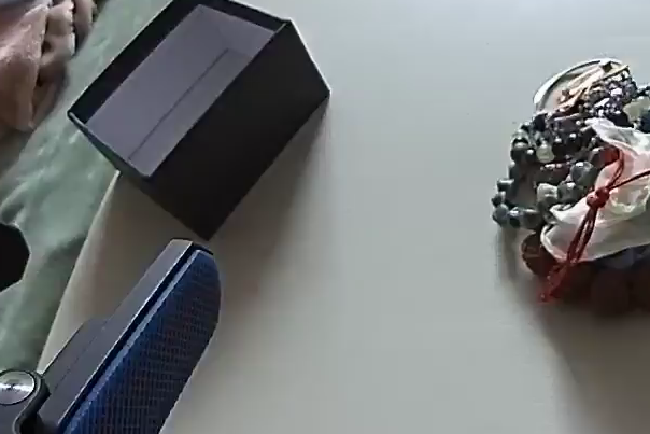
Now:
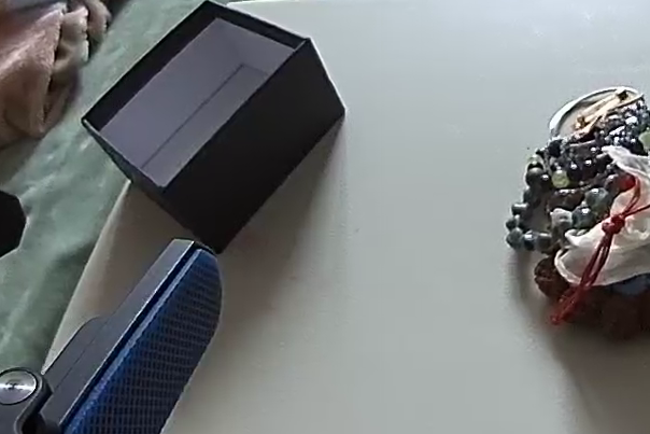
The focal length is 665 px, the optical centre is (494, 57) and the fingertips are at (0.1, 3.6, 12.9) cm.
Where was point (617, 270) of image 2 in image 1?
[603, 245]
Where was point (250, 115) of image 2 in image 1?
[233, 100]
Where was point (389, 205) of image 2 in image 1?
[374, 186]
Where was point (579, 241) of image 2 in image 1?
[564, 216]
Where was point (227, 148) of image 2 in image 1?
[211, 133]
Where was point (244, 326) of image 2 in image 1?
[234, 313]
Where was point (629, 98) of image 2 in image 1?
[613, 69]
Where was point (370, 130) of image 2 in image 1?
[355, 111]
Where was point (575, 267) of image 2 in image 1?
[561, 243]
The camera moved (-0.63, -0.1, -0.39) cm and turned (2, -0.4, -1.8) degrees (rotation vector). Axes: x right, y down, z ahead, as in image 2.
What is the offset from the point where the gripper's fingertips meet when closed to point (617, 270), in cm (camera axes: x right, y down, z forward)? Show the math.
Same point in image 1: (603, 245)
Lens distortion: too large to triangulate
Estimated depth ≈ 23.5 cm
Right of the camera ≈ 4.6 cm
Down from the camera ≈ 7.9 cm
Offset = (right, down, depth) - fingertips = (4.6, 7.9, 23.5) - (0.1, 3.6, 12.9) = (4.5, 4.3, 10.6) cm
Would the fingertips close on that exact spot? no
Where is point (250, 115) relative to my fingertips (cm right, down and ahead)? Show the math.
Same point in image 1: (233, 100)
Lens distortion: too large to triangulate
Estimated depth ≈ 32.1 cm
Right of the camera ≈ -12.4 cm
Down from the camera ≈ 3.0 cm
Offset = (right, down, depth) - fingertips = (-12.4, 3.0, 32.1) - (0.1, 3.6, 12.9) = (-12.5, -0.6, 19.2) cm
Would the fingertips close on that exact spot? no
